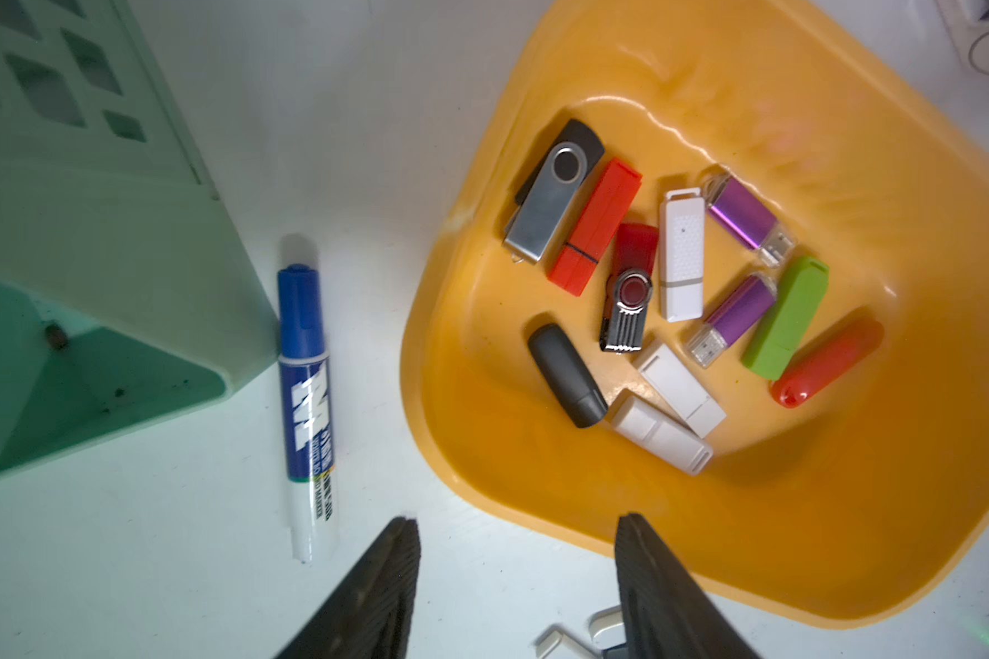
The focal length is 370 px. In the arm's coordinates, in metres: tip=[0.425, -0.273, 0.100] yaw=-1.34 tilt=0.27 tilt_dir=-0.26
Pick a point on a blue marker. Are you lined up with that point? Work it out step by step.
Blue marker: pixel (302, 361)
Going straight down, the gripper lands at: (501, 404)
Offset right in the image ≈ -0.079 m
Offset up in the image ≈ 0.023 m
Image right, in the arm's axes = (cos(yaw), sin(yaw)) = (cos(-1.34), sin(-1.34)) = (0.229, -0.973)
Image up, in the arm's axes = (-sin(yaw), cos(yaw)) = (0.973, 0.229)
Move = offset right · image right + offset up · image up = -0.079 · (0.229, -0.973) + 0.023 · (0.973, 0.229) = (0.004, 0.082) m
New position = tip + move = (0.425, -0.273) + (0.004, 0.082) = (0.429, -0.191) m
Distance to move = √(0.004² + 0.082²) = 0.082 m
Lined up (within 0.02 m)? 0.082 ≥ 0.02, so no
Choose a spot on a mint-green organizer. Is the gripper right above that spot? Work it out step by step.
Mint-green organizer: pixel (121, 259)
Going straight down, the gripper lands at: (501, 404)
Offset right in the image ≈ -0.103 m
Offset up in the image ≈ 0.063 m
Image right, in the arm's axes = (cos(yaw), sin(yaw)) = (cos(-1.34), sin(-1.34)) = (0.229, -0.973)
Image up, in the arm's axes = (-sin(yaw), cos(yaw)) = (0.973, 0.229)
Move = offset right · image right + offset up · image up = -0.103 · (0.229, -0.973) + 0.063 · (0.973, 0.229) = (0.038, 0.115) m
New position = tip + move = (0.425, -0.273) + (0.038, 0.115) = (0.463, -0.158) m
Distance to move = √(0.038² + 0.115²) = 0.121 m
Lined up (within 0.02 m)? 0.121 ≥ 0.02, so no
